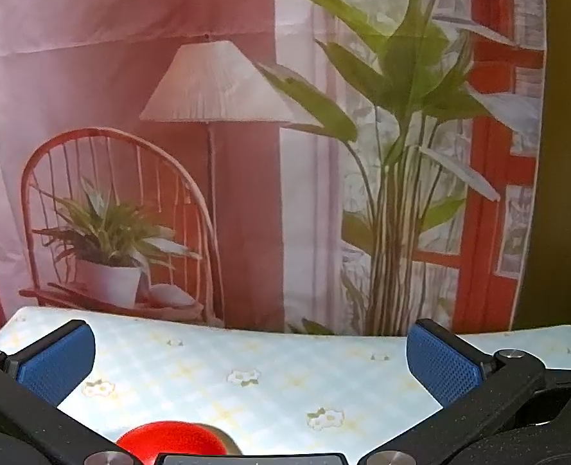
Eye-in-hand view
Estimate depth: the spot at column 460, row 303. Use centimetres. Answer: It's 75.2 cm away.
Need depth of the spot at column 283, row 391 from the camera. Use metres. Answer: I'd say 0.626 m.
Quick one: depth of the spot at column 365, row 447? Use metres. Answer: Its depth is about 0.523 m.
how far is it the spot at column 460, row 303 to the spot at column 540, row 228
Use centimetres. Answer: Somewhere around 18.1 cm.
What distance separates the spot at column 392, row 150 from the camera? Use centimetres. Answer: It's roughly 68.8 cm from the lens.
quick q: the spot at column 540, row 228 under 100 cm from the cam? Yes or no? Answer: yes
